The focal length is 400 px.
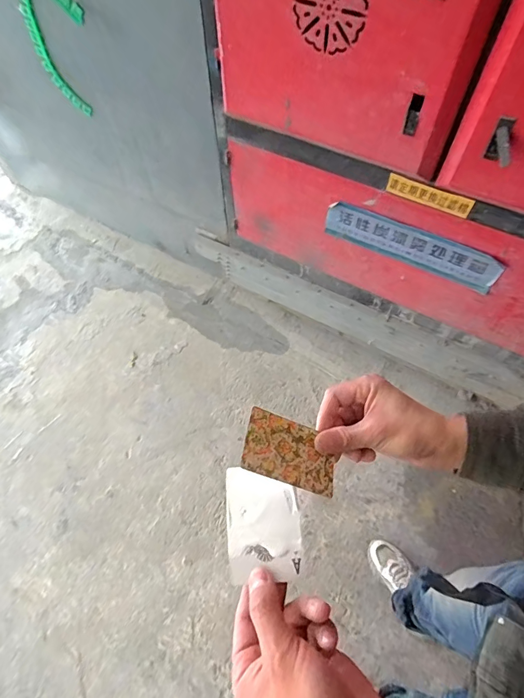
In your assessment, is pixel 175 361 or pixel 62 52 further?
pixel 175 361

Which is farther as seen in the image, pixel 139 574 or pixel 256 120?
pixel 139 574

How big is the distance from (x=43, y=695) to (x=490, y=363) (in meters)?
1.573

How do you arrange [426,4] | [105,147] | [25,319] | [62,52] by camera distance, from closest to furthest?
[426,4] → [62,52] → [105,147] → [25,319]

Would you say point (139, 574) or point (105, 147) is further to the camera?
point (105, 147)

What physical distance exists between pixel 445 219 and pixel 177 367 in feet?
3.463

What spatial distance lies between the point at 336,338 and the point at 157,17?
1.104m

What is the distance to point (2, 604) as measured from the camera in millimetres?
1174

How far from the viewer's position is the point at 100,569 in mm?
1215

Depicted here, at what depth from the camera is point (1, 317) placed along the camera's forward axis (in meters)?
1.644

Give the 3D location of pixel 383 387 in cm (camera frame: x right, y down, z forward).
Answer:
(11.3, 3.6, 37.3)

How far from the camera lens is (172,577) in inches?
48.15

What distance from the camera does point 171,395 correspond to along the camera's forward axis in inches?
59.84

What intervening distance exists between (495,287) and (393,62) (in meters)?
0.595

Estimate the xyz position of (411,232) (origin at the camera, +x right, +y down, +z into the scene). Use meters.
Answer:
(0.389, -0.302, 1.038)

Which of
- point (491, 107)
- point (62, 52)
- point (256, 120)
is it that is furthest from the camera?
point (62, 52)

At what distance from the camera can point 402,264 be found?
1.131m

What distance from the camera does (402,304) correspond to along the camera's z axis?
49.55 inches

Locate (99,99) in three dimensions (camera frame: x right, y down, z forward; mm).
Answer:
(-504, -774, 1243)

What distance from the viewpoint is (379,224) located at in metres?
1.070

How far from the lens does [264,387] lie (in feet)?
4.965

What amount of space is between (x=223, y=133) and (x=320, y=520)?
1.196 m

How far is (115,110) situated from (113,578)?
4.709 ft
